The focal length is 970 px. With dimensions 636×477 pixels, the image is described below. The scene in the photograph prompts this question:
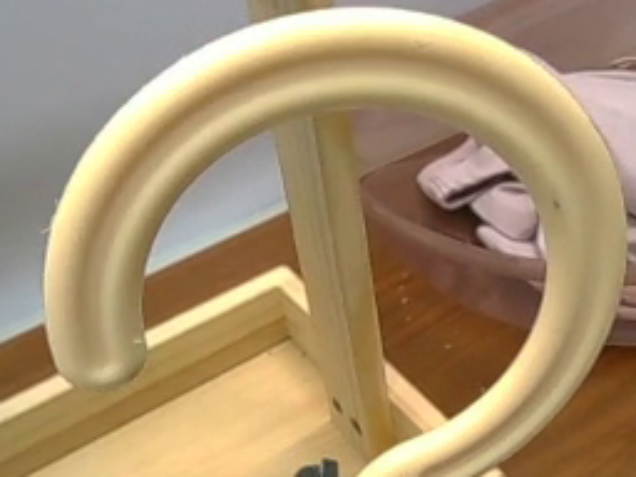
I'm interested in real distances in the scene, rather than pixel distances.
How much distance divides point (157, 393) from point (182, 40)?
0.251m

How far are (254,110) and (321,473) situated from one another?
2.27 inches

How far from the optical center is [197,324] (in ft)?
1.970

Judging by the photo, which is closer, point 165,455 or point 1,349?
point 165,455

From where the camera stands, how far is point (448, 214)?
2.315ft

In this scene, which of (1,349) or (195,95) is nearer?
(195,95)

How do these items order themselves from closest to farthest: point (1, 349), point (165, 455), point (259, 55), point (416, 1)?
1. point (259, 55)
2. point (165, 455)
3. point (1, 349)
4. point (416, 1)

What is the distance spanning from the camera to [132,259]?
106 millimetres

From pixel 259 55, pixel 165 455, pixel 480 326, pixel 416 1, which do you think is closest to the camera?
pixel 259 55

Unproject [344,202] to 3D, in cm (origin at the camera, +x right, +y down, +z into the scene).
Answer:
(1.2, -1.5, 43.7)

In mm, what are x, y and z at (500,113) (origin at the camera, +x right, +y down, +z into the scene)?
(19, -13, 103)

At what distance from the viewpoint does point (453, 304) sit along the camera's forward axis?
25.82 inches

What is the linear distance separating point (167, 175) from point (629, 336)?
0.510 metres

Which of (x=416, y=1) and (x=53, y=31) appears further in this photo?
(x=416, y=1)

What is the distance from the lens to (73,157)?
0.701 metres

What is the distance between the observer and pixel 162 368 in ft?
1.969

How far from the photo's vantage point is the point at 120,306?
108 millimetres

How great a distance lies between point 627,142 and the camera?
2.104ft

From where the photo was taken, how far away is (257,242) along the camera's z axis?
0.743 meters

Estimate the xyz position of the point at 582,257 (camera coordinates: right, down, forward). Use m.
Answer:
(0.030, 0.002, 0.109)

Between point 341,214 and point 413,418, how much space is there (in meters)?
0.133

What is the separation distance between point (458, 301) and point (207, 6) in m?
0.274

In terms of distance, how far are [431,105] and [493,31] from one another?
0.685 metres
